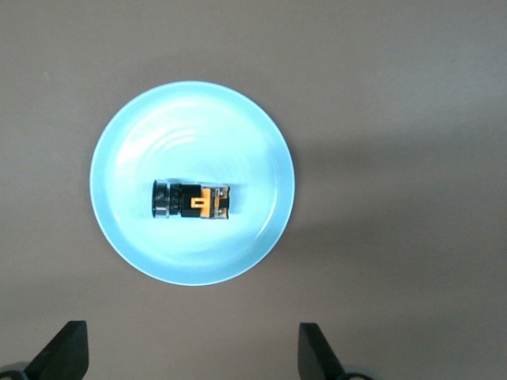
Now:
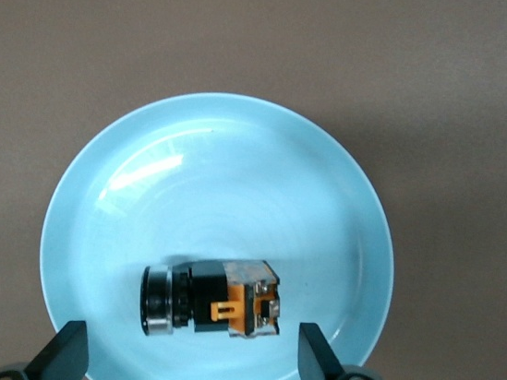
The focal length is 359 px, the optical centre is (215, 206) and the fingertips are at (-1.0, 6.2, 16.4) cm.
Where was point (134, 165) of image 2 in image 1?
[149, 122]
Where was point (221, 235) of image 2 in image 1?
[199, 168]
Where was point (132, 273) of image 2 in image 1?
[145, 188]
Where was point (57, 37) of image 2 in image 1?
[105, 39]
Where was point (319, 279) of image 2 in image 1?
[255, 196]
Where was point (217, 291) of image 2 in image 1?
[195, 191]
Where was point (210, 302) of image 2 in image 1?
[191, 197]
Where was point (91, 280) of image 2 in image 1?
[120, 191]
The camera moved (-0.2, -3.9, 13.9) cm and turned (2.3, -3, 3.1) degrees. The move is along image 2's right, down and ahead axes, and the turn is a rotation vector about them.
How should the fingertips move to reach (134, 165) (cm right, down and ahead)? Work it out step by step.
Match in image 1: (149, 122)
Lens distortion: small
With the camera's turn undone = (149, 122) rotated by (-2.3, 3, -3.1) degrees = (165, 141)
Parallax in x = 165 − 134 = 31 px
Pixels from centre = 165 − 215 = -50 px
Depth = (focal length × move right − pixels from centre × move ahead) ÷ parallax = (359 × (-0.2) − (-50) × 13.9) ÷ 31 = (-71.8 − (-695)) ÷ 31 = 623.2 ÷ 31 = 20.1 cm
Right of the camera = (x − centre x) × depth ÷ focal length = (134 − 215) × 20.1 ÷ 359 = -4.5 cm
Down from the camera = (y − centre y) × depth ÷ focal length = (165 − 206) × 20.1 ÷ 359 = -2.3 cm
From the fingertips = (right, down, depth) − fingertips = (-4.5, -2.3, 20.1) − (-1.0, 6.2, 16.4) = (-3.5, -8.5, 3.7) cm
Between the fingers? no
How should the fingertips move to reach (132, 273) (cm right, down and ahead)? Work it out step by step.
Match in image 1: (145, 188)
Lens distortion: small
With the camera's turn undone = (145, 188) rotated by (-2.3, 3, -3.1) degrees = (164, 206)
Parallax in y = 206 − 273 = -67 px
Pixels from centre = 206 − 206 = 0 px
Depth = (focal length × move down − pixels from centre × move ahead) ÷ parallax = (359 × (-3.9) − 0 × 13.9) ÷ (-67) = (-1400.1 − 0) ÷ (-67) = -1400.1 ÷ (-67) = 20.9 cm
Right of the camera = (x − centre x) × depth ÷ focal length = (132 − 215) × 20.9 ÷ 359 = -4.8 cm
Down from the camera = (y − centre y) × depth ÷ focal length = (273 − 206) × 20.9 ÷ 359 = 3.9 cm
From the fingertips = (right, down, depth) − fingertips = (-4.8, 3.9, 20.9) − (-1.0, 6.2, 16.4) = (-3.8, -2.3, 4.5) cm
Between the fingers? no
